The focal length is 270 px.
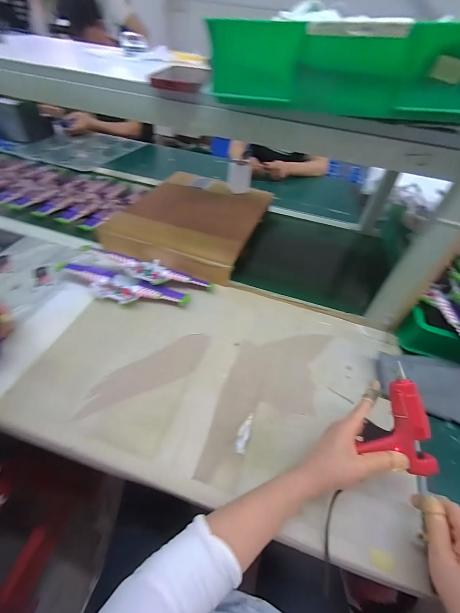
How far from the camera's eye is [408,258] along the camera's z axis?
0.472m

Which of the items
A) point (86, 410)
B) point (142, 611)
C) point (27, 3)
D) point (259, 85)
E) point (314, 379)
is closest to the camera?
point (142, 611)

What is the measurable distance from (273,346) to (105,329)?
0.332 m

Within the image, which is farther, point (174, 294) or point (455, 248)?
point (174, 294)

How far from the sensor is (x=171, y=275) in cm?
59.6

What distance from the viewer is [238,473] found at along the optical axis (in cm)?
38.5

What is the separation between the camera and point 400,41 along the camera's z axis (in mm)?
290

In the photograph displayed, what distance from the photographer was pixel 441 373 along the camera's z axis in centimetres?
49.7

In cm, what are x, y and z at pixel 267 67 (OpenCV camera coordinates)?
(4.8, -30.3, 34.2)

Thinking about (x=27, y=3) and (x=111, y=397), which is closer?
(x=111, y=397)

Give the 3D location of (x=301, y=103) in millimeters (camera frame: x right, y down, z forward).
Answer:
(97, -275, 363)

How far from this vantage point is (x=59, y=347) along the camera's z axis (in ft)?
1.576

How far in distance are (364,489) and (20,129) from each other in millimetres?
1655

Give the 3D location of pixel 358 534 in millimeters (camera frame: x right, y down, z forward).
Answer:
(166, 295, 348)

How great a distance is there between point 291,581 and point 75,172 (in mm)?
1273

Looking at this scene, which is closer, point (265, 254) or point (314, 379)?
point (314, 379)

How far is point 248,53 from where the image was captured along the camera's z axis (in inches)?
13.14

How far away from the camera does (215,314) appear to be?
57.9 centimetres

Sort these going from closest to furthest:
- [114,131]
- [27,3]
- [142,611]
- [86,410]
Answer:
[142,611] → [86,410] → [114,131] → [27,3]

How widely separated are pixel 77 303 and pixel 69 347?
117mm

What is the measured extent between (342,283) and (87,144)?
49.45 inches

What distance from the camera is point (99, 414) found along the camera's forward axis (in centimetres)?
41.5

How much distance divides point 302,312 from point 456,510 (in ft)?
1.236
